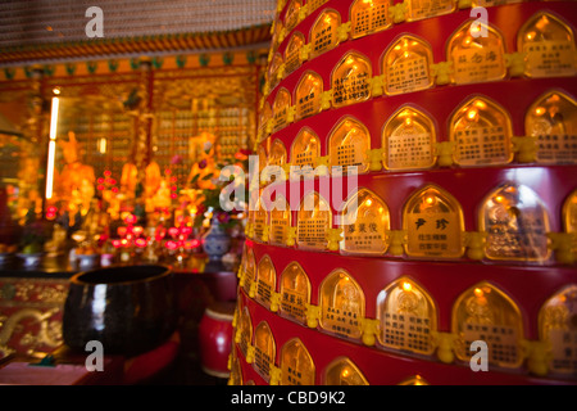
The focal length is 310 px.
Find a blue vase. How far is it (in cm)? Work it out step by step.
Location: (216, 240)
Endpoints: (216, 217), (216, 260)
Apparent size = 260 - 217 = 43 px
Actual size ≈ 34.6 cm
Distance from the camera = focal length · actual size / apparent size = 310 · 34.6 / 43 = 249.4 cm
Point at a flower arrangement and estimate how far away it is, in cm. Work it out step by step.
Location: (216, 189)
Endpoints: (209, 150), (219, 224)
Apparent size = √((219 - 209)² + (224 - 150)²) = 75 px
Actual size ≈ 58.9 cm
Distance from the camera = focal length · actual size / apparent size = 310 · 58.9 / 75 = 243.5 cm
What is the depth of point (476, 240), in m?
0.921
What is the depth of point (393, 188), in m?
0.993
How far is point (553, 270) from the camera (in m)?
0.879
